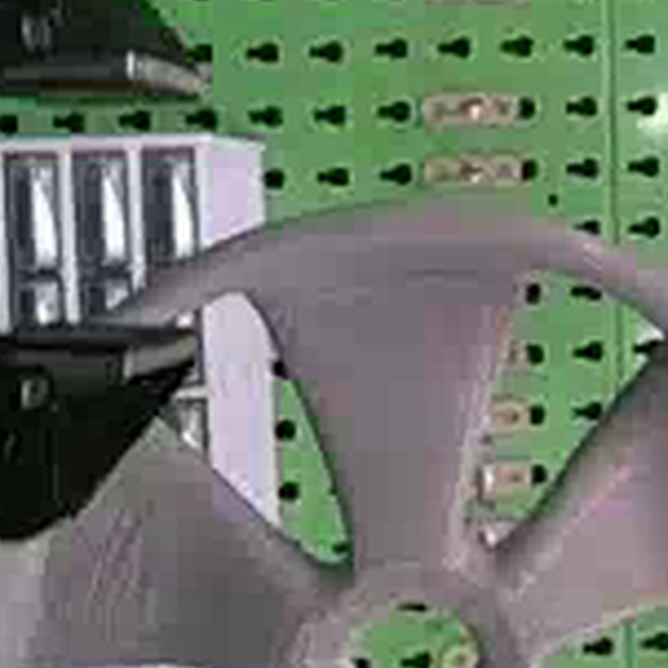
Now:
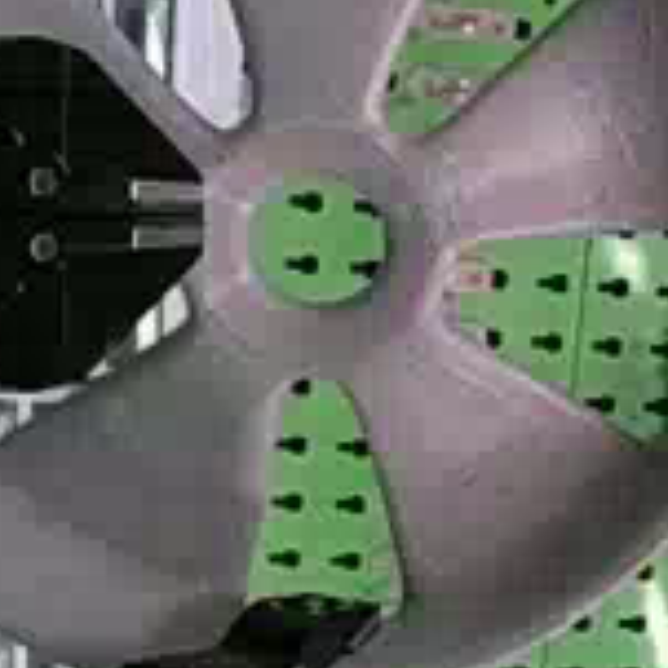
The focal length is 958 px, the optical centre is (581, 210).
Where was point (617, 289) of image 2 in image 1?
hidden
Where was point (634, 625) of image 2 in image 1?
out of view
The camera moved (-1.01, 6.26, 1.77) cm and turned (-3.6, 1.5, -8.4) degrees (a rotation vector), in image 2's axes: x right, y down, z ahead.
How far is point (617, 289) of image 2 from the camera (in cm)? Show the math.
Match in image 1: hidden, so can't triangulate
Depth ≈ 79.3 cm
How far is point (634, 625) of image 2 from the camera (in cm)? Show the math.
Match in image 1: out of view, so can't triangulate
Depth ≈ 83.1 cm
